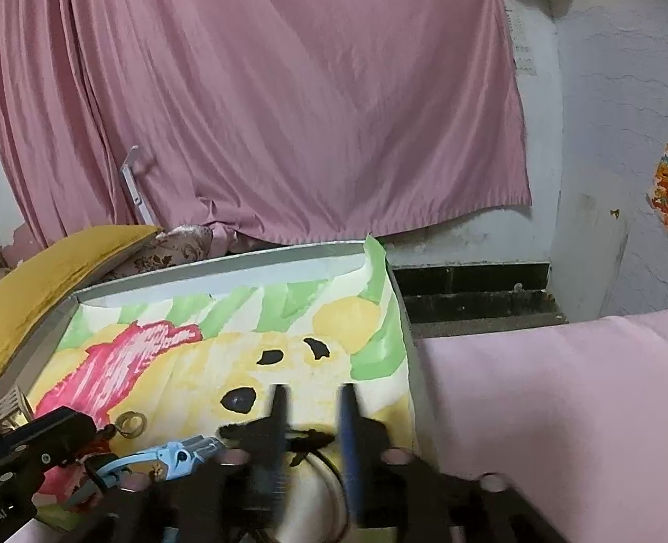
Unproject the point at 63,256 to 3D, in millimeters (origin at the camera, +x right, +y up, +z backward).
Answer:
(-617, 59, -557)

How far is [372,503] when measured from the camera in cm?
6.3

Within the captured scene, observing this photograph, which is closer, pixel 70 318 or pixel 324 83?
pixel 70 318

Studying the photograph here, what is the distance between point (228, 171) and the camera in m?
1.18

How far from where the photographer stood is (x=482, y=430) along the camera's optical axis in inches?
5.72

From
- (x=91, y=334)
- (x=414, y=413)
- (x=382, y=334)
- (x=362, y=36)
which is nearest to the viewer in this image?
(x=414, y=413)

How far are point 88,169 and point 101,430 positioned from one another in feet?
4.88

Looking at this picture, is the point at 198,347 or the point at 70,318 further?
the point at 70,318

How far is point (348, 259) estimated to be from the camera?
0.28 metres

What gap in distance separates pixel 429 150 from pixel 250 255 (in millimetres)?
989

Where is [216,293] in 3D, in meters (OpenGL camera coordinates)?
(-0.112, -0.019, -0.296)

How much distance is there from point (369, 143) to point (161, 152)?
2.718ft

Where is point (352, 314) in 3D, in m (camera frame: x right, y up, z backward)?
(0.014, -0.032, -0.239)

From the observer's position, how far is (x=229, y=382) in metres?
0.20

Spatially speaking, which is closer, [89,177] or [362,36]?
[362,36]

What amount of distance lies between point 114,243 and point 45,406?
0.59 m

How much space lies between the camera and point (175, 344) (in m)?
0.24

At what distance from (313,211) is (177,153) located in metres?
0.61

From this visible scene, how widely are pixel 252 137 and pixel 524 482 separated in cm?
122.8

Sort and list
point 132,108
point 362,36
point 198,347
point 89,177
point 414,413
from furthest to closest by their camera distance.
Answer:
point 89,177, point 132,108, point 362,36, point 198,347, point 414,413

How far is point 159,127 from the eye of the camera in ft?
3.55

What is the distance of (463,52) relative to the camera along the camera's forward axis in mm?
870

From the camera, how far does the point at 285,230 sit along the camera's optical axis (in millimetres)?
1300
